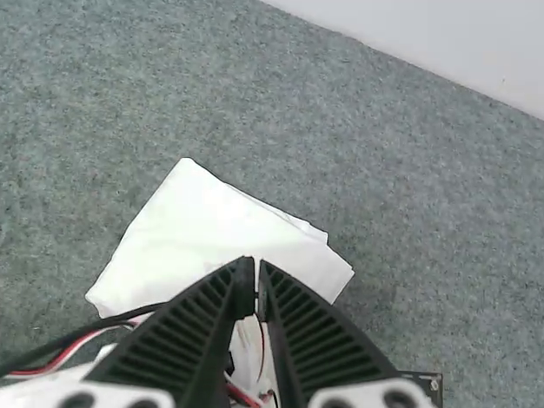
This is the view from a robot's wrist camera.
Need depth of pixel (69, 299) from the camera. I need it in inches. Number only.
12.1
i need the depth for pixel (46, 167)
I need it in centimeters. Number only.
33.7
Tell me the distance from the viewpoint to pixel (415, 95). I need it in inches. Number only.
19.0
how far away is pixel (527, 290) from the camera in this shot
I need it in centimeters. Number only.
42.5
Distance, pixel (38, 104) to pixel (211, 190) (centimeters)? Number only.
17.0
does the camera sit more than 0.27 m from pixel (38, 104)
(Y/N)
Y
